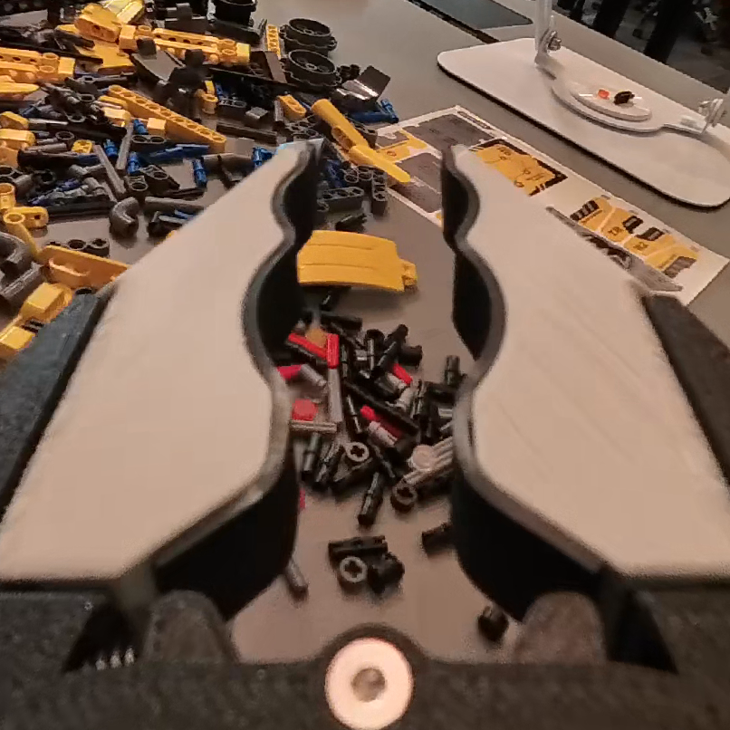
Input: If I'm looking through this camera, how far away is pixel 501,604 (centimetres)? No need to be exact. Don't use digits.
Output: eight centimetres
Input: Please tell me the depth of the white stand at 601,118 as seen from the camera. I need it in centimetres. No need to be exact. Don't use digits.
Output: forty-eight centimetres
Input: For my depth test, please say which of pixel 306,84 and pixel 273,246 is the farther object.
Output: pixel 306,84
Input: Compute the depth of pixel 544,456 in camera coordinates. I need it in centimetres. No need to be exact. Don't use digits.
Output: eight centimetres
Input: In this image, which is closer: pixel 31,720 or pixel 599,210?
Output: pixel 31,720
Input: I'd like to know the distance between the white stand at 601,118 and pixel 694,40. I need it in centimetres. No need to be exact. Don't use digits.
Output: three hundred eighty-six centimetres
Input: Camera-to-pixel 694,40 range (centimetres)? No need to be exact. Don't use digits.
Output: three hundred sixty centimetres
